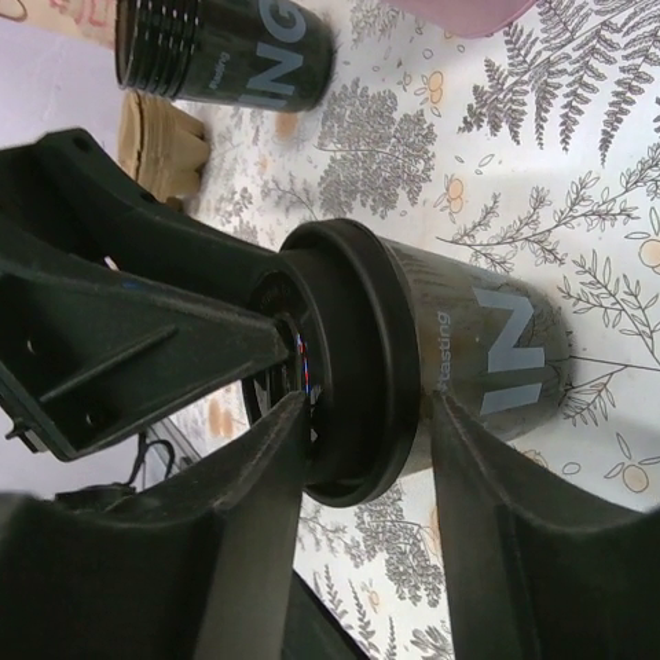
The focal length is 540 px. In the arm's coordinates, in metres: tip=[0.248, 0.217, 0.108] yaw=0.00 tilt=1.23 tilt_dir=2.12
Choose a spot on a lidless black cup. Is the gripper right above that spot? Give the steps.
Lidless black cup: pixel (253, 54)
Going straight down, the gripper lands at: (369, 405)
Error right in the image: about -0.172 m
Error up in the image: about 0.197 m
Image right, in the arm's axes = (cos(yaw), sin(yaw)) = (cos(0.00), sin(0.00)) = (1.000, 0.000)
Image up, in the arm's axes = (-sin(yaw), cos(yaw)) = (0.000, 1.000)
Move = error right * image right + error up * image up = -0.172 * (1.000, 0.000) + 0.197 * (0.000, 1.000) = (-0.172, 0.197) m
Goal = tip + move = (0.248, 0.217) + (-0.172, 0.197) = (0.076, 0.414) m
Distance to move = sqrt((-0.172)^2 + 0.197^2) = 0.262 m
Lined up (within 0.02 m)? 0.262 >= 0.02, so no
